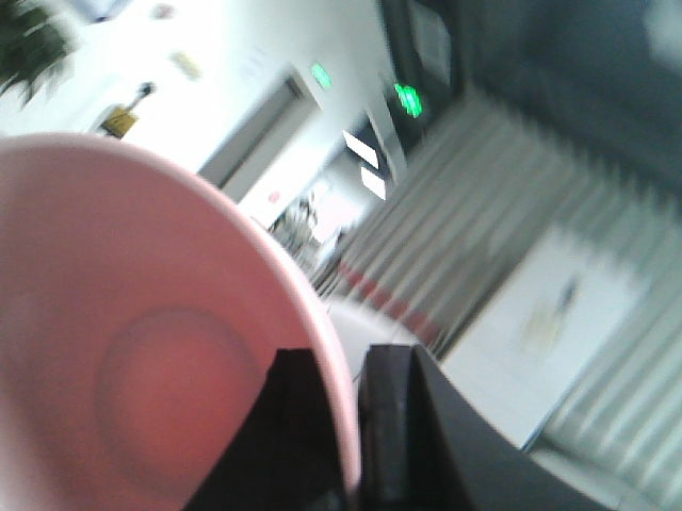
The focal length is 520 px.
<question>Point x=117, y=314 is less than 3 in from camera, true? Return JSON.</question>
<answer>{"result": false}</answer>
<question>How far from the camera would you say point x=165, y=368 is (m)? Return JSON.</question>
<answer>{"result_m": 0.15}</answer>
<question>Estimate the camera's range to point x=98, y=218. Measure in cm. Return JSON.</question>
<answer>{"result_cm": 13}</answer>
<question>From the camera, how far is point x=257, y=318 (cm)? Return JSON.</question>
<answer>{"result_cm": 14}</answer>
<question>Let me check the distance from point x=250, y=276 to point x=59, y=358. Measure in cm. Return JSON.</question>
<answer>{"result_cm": 7}</answer>
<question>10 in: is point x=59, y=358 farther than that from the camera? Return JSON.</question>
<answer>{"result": false}</answer>
